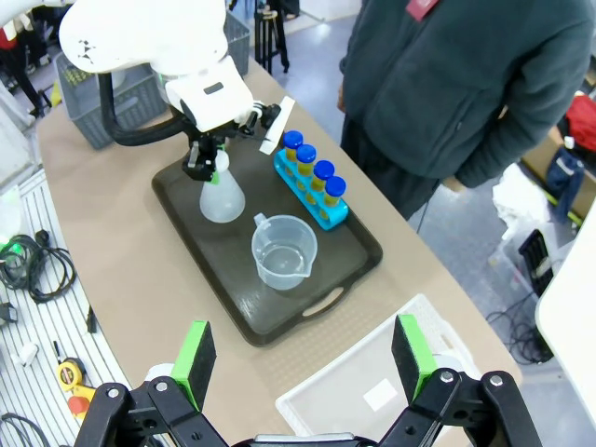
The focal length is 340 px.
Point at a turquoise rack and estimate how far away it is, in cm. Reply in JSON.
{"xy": [328, 216], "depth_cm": 59.6}
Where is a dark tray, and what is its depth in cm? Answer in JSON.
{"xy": [264, 312], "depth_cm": 56.1}
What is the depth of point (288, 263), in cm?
59.1
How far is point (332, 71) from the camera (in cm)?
207.0
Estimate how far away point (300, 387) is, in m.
0.499
